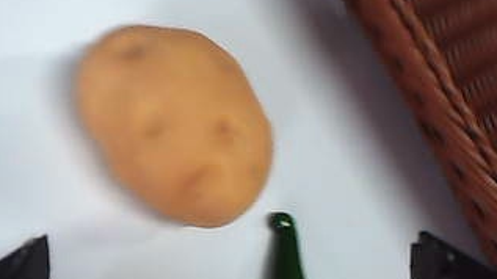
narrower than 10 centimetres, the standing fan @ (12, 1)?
I can't answer that: there isn't a standing fan in the photo.
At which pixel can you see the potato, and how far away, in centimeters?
(174, 123), 26.1 centimetres
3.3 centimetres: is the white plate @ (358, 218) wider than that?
I can't find the white plate in this picture.
